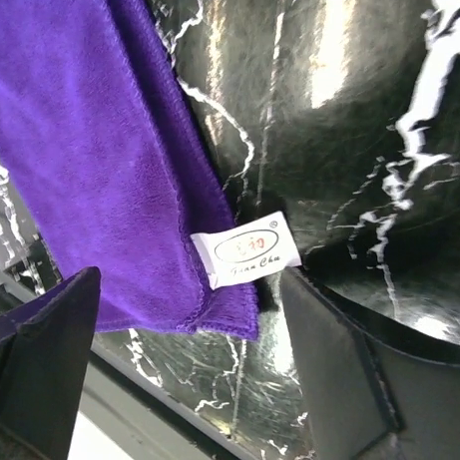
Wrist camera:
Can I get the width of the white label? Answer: 2.2 centimeters.
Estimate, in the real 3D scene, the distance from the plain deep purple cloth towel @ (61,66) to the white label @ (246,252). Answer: 11.1 centimeters.
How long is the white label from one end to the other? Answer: 3.5 centimeters.
